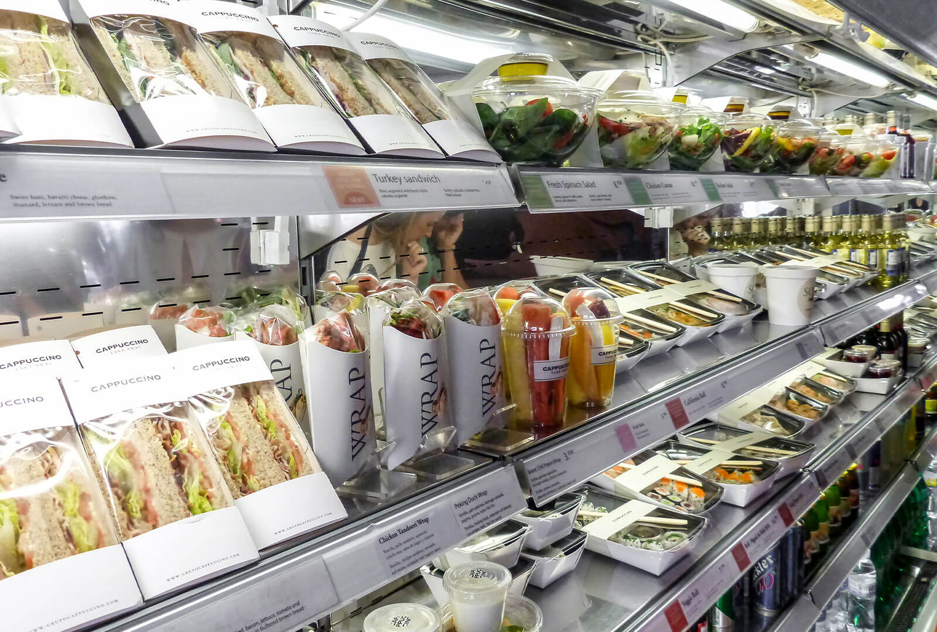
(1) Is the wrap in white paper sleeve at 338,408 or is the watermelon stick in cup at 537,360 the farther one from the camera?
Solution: watermelon stick in cup
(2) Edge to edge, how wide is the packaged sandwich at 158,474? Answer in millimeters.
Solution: 97
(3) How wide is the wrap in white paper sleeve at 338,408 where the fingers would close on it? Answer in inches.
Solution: 2.3
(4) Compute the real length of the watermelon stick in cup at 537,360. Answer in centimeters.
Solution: 14.7
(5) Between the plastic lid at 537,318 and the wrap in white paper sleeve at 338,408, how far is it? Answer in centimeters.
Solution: 29.2
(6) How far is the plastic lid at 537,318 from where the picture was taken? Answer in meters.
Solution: 1.210
